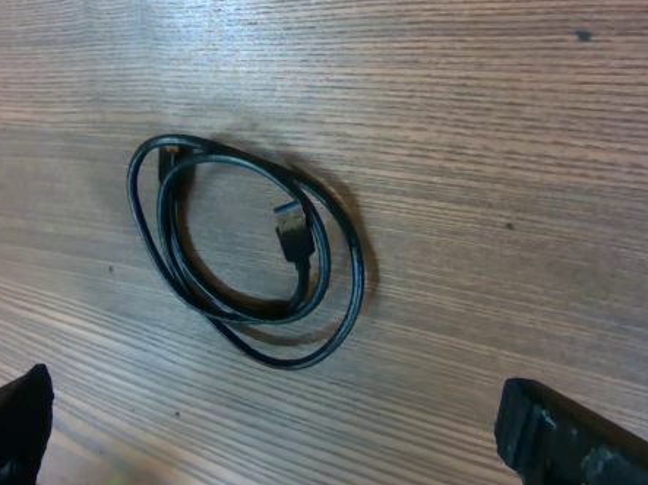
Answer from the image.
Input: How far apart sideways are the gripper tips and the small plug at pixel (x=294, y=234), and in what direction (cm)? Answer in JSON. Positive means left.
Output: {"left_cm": -0.5}
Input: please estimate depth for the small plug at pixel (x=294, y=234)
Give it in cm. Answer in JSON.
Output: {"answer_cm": 21.1}
